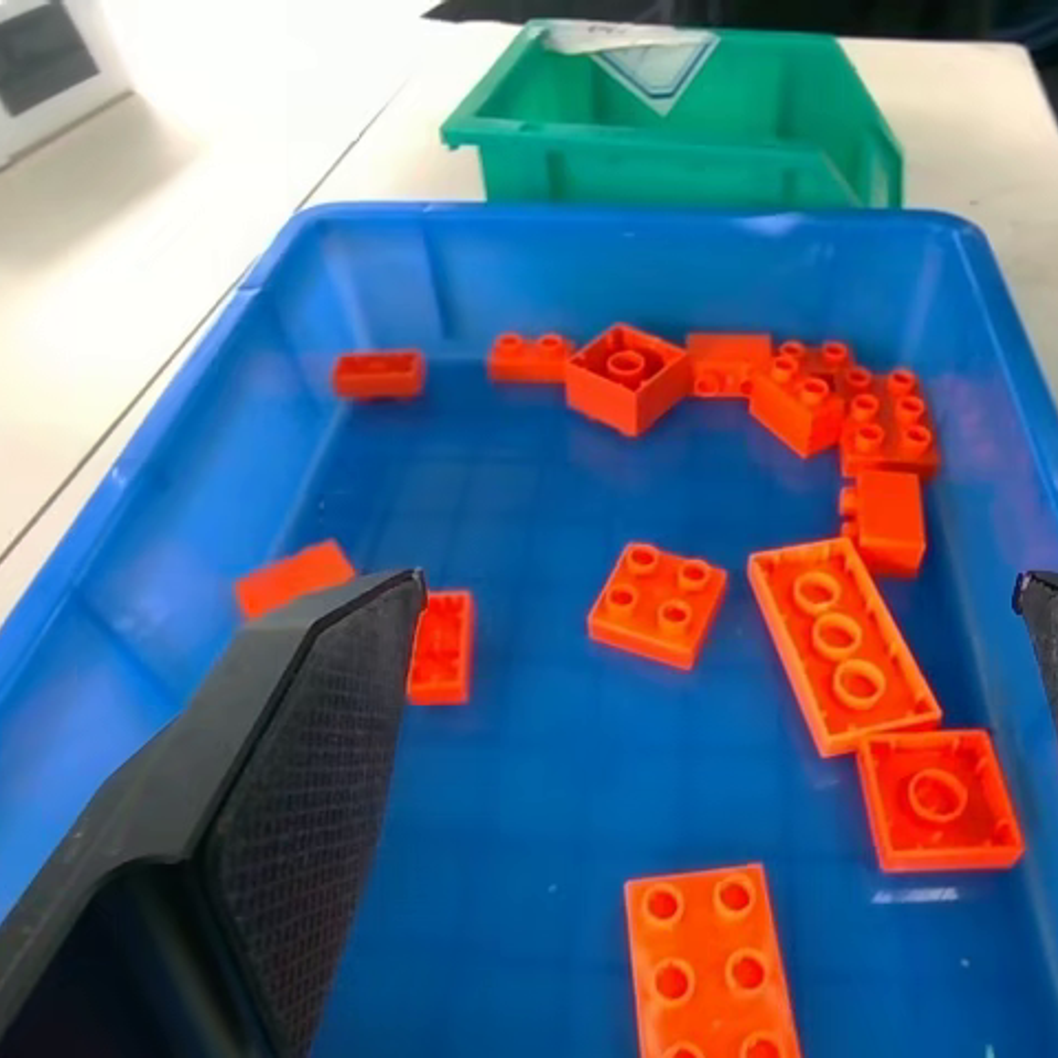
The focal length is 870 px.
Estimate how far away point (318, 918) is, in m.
0.070
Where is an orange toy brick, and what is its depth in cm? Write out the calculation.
Location: (708, 959)
Opposite edges: (634, 974), (781, 960)
Apparent size = sqrt((781 - 634)^2 + (974 - 960)^2) = 148 px
Physical size ≈ 2.9 cm
Depth = focal length * physical size / apparent size = 870 * 2.9 / 148 = 17.0 cm
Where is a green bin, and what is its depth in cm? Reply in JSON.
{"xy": [776, 122], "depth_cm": 40.2}
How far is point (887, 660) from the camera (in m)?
0.221
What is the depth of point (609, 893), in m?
0.196
